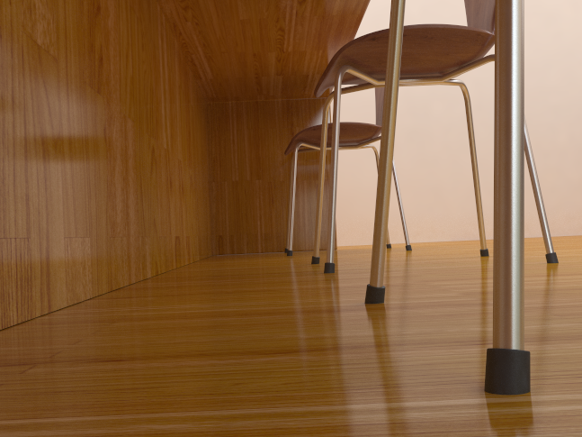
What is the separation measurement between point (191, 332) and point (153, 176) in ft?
3.15

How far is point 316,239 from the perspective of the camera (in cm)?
168

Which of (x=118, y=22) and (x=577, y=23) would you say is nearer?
(x=118, y=22)

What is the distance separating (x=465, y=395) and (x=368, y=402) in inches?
1.5

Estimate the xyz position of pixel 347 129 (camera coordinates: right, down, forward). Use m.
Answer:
(0.17, -0.27, 2.44)

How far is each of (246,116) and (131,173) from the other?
5.52ft

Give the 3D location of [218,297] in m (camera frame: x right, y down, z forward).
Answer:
(-0.08, 0.09, 0.86)

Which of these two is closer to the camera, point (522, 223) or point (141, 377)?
point (522, 223)

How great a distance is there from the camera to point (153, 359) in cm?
44

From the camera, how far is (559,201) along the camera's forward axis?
3694 millimetres

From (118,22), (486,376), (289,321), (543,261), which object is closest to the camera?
(486,376)

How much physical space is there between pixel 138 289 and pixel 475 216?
2818 millimetres

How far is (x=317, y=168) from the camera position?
2.90 metres

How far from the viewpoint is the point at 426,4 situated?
370 cm

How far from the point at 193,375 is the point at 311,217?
2.52 m

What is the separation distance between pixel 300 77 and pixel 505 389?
2278mm

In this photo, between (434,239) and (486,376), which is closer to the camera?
(486,376)

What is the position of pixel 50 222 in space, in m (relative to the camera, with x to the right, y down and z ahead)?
(-0.24, 0.00, 0.77)

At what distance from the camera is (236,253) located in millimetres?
2888

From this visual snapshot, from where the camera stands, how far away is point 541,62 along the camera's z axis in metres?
3.70

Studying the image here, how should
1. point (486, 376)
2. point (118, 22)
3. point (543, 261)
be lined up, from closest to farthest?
1. point (486, 376)
2. point (118, 22)
3. point (543, 261)

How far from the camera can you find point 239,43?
2.04m

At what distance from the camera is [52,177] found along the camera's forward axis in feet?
2.59
